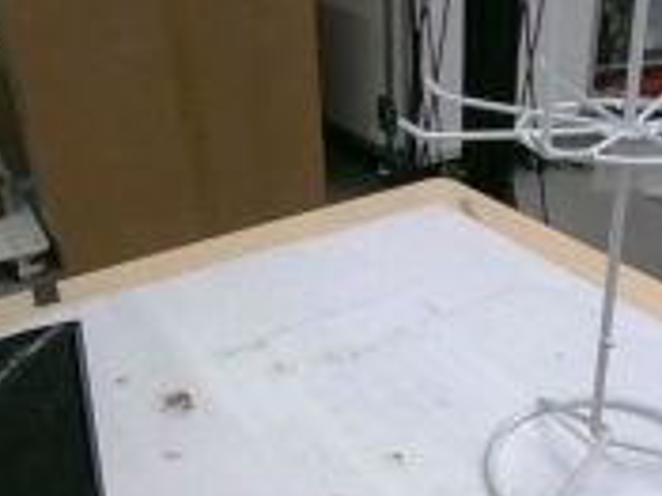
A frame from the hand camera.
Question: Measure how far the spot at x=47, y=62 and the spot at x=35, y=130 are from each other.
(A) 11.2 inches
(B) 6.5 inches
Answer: (B)

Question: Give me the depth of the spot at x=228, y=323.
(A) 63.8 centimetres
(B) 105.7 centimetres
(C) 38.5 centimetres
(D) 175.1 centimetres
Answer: (A)

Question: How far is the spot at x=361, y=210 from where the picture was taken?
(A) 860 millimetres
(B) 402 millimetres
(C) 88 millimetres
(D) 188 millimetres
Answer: (A)

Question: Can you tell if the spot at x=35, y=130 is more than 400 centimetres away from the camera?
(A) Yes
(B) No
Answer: (B)

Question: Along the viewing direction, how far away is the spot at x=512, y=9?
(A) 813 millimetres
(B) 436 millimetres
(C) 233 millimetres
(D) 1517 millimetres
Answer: (D)

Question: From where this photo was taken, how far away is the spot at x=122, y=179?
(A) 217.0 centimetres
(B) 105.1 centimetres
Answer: (A)

